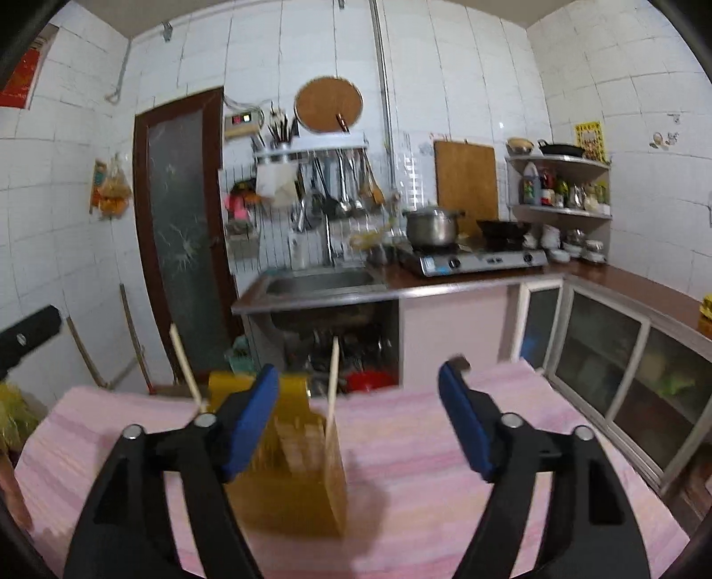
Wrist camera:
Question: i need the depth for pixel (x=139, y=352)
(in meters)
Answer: Roughly 1.451 m.

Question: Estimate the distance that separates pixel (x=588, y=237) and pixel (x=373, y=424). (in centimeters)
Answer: Roughly 183.2 cm.

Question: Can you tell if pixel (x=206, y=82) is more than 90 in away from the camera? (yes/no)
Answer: No.

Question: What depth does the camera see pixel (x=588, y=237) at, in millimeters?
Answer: Roughly 1290 mm.

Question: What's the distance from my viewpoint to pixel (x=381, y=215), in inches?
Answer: Roughly 57.0 in.

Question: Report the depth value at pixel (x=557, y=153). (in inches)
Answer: Roughly 46.0 in.

